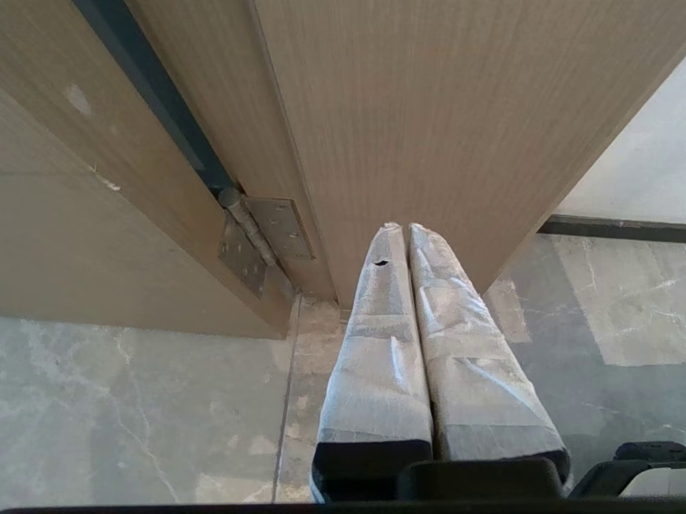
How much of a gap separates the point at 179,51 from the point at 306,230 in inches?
8.79

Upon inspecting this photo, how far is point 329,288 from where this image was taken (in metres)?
0.635

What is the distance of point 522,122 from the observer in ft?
0.790

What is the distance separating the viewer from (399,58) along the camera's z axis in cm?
20.9

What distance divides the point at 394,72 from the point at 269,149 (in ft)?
0.404

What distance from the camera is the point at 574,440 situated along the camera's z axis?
620 millimetres

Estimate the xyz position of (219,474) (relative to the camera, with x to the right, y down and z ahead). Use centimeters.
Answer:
(-16.0, 28.3, 60.6)

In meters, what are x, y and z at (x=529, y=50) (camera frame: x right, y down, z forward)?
(0.079, -0.088, 0.194)

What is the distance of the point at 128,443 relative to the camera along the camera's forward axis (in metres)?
0.629

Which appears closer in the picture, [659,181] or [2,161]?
[2,161]

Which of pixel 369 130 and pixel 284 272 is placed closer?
pixel 369 130

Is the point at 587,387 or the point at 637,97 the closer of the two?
the point at 637,97

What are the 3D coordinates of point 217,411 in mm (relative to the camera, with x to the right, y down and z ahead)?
(-170, 211, 637)

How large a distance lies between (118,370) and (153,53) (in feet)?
1.759

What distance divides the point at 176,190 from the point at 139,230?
0.112 feet

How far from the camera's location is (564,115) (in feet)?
0.756

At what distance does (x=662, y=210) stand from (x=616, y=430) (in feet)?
1.044

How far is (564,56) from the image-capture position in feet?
0.641

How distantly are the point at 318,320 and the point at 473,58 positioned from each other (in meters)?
0.524

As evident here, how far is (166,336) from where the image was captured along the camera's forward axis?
674 millimetres

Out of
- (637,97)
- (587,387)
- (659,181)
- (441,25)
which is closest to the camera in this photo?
(441,25)

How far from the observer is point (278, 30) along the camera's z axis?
204 mm

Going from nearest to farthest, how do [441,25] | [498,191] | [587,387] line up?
[441,25]
[498,191]
[587,387]
